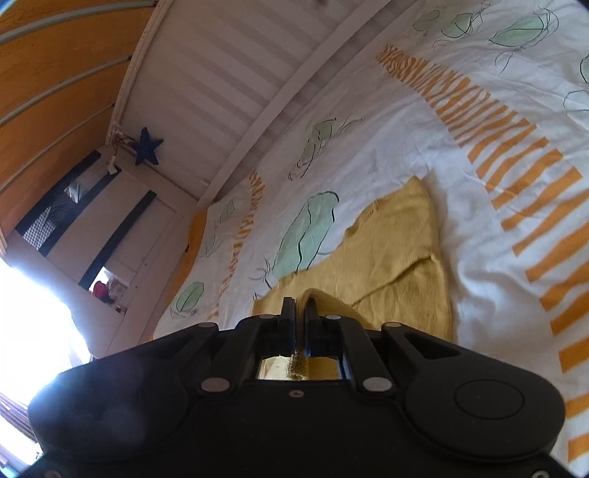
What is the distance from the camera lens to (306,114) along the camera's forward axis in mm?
1127

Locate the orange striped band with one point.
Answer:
(515,176)

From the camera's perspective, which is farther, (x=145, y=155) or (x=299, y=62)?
(x=145, y=155)

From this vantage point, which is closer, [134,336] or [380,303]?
[380,303]

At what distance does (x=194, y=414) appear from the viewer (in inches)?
1.81

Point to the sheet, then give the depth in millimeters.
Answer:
[479, 257], 213 millimeters

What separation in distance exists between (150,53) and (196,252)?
3.576 feet

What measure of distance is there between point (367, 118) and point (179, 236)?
1.191m

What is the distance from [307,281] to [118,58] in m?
1.341

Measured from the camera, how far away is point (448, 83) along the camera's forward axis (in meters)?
0.401

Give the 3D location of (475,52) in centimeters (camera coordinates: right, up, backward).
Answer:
(35.3, 37.7, -36.2)

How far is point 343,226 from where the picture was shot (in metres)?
0.471

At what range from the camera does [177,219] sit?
1.505m

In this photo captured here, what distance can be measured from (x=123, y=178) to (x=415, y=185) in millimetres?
1581

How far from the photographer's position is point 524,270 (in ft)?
0.538

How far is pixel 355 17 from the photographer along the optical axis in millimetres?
805

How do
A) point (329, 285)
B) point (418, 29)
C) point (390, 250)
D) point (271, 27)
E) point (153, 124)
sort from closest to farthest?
point (390, 250), point (329, 285), point (418, 29), point (271, 27), point (153, 124)

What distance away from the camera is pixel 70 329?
32.68 inches

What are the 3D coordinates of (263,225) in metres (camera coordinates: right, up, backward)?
(-0.118, 0.054, -0.938)
